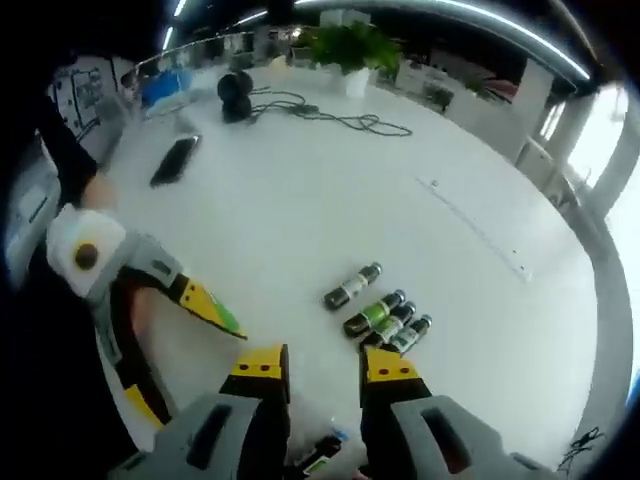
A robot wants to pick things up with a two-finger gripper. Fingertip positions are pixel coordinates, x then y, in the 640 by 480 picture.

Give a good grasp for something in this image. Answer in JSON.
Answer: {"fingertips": [[318, 309], [384, 267]]}

